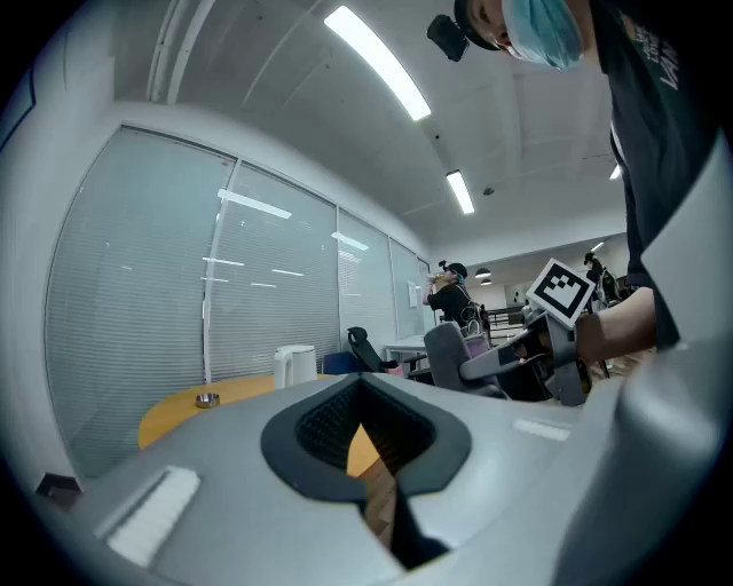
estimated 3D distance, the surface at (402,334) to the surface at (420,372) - 1.3 m
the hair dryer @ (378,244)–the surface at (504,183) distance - not in the image
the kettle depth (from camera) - 0.5 m
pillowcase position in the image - not in this picture
